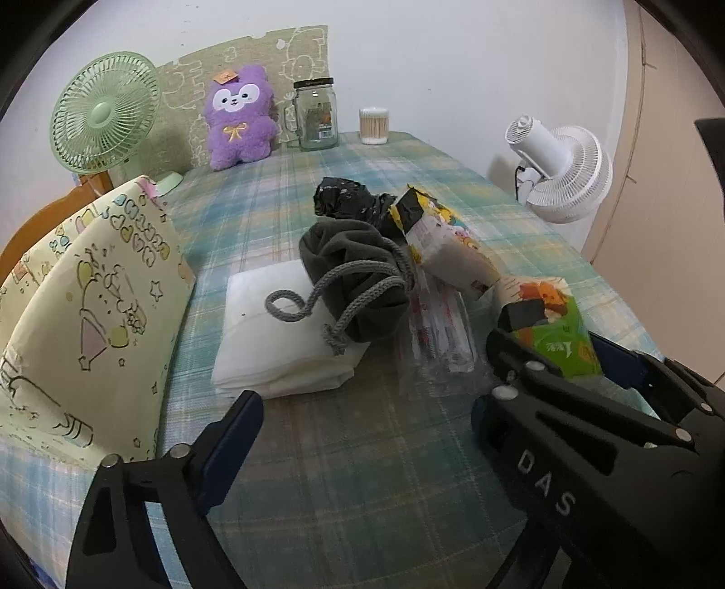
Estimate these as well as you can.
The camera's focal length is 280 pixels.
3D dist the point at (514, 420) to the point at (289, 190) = 329 mm.
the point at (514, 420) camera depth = 61 mm.
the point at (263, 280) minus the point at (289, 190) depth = -151 mm.
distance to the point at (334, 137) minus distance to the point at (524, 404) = 363 mm.
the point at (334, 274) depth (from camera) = 100 mm.
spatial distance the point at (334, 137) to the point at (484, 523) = 547 mm.
